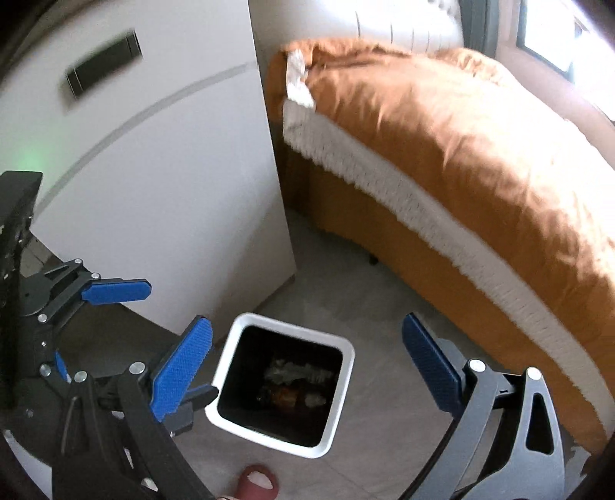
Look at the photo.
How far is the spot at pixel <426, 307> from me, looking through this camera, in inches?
26.1 in
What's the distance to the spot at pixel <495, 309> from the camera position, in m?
0.341 m
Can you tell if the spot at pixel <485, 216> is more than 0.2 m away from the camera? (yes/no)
Yes
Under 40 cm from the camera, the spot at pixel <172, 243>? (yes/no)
Yes
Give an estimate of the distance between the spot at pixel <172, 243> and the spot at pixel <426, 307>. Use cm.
69.8 cm
